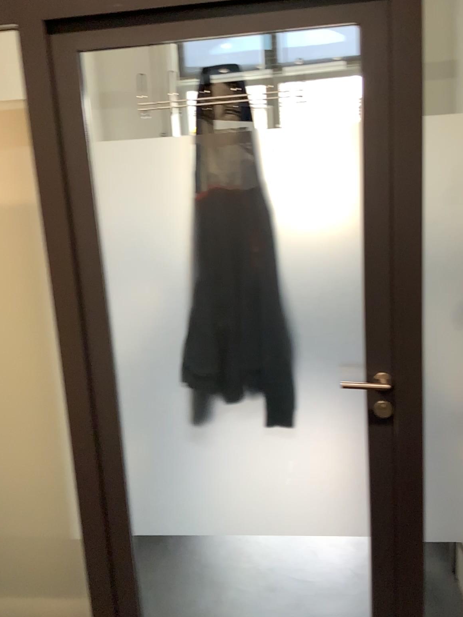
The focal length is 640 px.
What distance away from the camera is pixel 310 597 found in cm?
244

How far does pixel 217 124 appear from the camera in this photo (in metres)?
1.82

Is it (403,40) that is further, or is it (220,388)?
(220,388)

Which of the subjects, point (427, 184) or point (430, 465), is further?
point (430, 465)

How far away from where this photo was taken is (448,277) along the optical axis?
1762 mm

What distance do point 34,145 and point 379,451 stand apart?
1.31 m

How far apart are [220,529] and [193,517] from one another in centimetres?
9

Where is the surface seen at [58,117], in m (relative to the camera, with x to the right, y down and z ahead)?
(-0.48, -0.53, 1.76)

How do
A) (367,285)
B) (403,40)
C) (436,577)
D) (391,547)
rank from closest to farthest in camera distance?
(403,40) → (367,285) → (391,547) → (436,577)

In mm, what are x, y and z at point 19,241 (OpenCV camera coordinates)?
(-643, -205, 1923)

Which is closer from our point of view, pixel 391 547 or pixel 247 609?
pixel 391 547

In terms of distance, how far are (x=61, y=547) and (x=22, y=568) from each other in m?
0.18

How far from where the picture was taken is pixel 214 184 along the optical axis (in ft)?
6.01

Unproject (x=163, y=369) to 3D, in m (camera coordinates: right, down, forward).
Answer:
(-0.20, 0.19, 1.91)

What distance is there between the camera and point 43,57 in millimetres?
1711

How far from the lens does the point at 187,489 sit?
1978 mm

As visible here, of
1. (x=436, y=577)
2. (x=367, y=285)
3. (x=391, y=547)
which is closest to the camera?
(x=367, y=285)

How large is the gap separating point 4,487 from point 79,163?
112cm

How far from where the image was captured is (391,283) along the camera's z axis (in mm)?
1749

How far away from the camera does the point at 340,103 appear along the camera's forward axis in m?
1.70

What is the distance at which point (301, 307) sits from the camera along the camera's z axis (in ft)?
6.05

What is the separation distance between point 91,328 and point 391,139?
0.99 meters

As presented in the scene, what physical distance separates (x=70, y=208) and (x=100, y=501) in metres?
0.91
